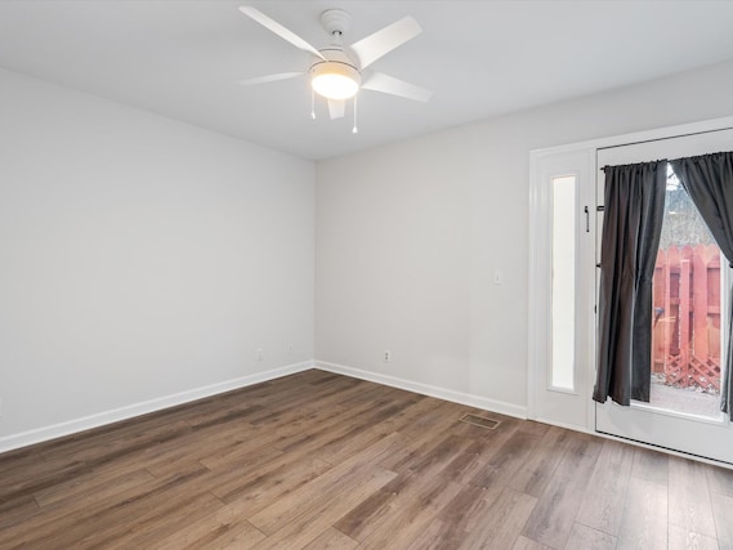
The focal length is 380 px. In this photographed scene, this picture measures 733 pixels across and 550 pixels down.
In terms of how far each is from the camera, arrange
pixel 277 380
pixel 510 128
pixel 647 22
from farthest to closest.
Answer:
pixel 277 380, pixel 510 128, pixel 647 22

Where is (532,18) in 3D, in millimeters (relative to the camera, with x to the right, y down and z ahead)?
(974, -1497, 2162)

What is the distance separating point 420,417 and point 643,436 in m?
1.77

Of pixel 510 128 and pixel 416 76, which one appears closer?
pixel 416 76

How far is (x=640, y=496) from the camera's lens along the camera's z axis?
2.22 meters

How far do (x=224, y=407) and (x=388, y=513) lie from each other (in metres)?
2.27

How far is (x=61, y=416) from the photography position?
10.6ft

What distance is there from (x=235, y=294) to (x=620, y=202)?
12.9 feet

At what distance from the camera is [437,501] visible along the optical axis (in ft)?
7.34

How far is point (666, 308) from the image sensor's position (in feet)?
8.98

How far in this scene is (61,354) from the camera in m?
3.23

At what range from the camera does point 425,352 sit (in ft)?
13.6

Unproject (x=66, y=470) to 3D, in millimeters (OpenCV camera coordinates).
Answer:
(-2035, 1334, 2682)

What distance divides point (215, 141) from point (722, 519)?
16.7ft

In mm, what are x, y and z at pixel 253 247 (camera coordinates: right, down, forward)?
(-1350, -324, 4619)

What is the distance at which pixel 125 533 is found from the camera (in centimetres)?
204

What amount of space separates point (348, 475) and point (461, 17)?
2952 mm

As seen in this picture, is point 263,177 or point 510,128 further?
point 263,177

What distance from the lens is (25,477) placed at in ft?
8.57

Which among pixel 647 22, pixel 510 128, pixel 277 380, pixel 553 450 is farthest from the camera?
pixel 277 380

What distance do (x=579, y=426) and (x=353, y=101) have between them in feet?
11.1

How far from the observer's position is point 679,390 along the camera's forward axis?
2.69 metres
